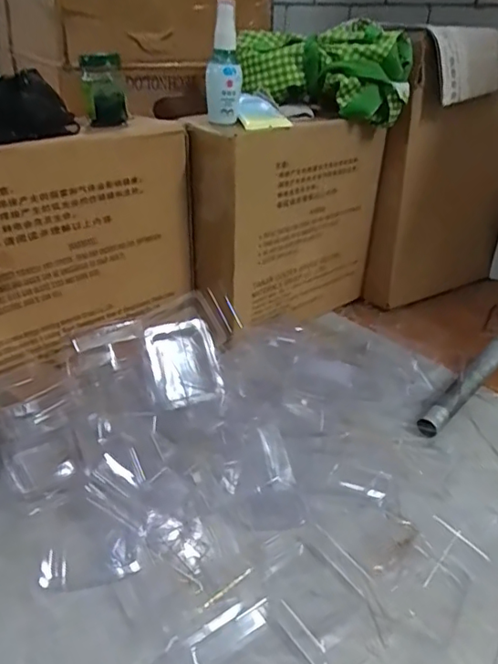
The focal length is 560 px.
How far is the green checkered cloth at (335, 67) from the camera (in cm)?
70.4
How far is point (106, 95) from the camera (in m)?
0.564
